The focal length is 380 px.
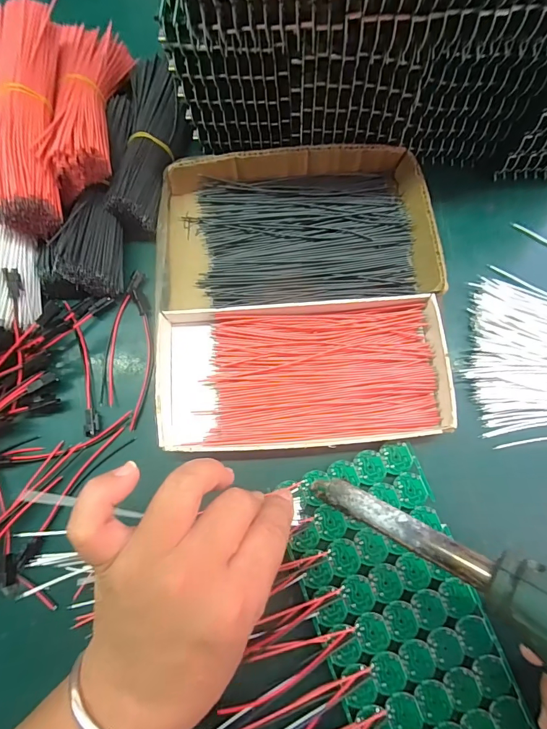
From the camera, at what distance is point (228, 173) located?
0.937ft

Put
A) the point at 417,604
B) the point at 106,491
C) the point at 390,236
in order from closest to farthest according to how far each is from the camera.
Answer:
1. the point at 106,491
2. the point at 417,604
3. the point at 390,236

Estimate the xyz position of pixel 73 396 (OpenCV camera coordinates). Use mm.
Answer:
(-145, 24, 276)

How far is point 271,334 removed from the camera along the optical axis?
10.61 inches

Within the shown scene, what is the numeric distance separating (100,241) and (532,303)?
1.010 feet

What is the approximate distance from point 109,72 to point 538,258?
0.349 metres

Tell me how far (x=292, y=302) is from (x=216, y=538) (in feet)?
0.530

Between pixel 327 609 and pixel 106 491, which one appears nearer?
pixel 106 491

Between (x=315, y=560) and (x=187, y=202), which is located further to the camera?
(x=187, y=202)

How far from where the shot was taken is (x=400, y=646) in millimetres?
226

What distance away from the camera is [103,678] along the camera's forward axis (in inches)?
6.51

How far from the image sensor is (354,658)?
8.85 inches

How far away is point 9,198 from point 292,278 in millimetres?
176

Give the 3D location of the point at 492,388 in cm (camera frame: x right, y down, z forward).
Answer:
(15.0, 1.6, 26.1)

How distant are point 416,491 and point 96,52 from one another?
1.266 feet

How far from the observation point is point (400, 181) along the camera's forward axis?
0.291m

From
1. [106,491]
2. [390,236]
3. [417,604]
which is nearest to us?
[106,491]

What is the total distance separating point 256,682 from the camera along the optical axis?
0.227m

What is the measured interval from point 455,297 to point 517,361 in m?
0.061

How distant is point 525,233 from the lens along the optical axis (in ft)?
0.950

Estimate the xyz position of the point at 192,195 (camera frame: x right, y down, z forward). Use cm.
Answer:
(-6.3, -13.0, 29.3)

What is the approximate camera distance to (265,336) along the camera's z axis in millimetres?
269
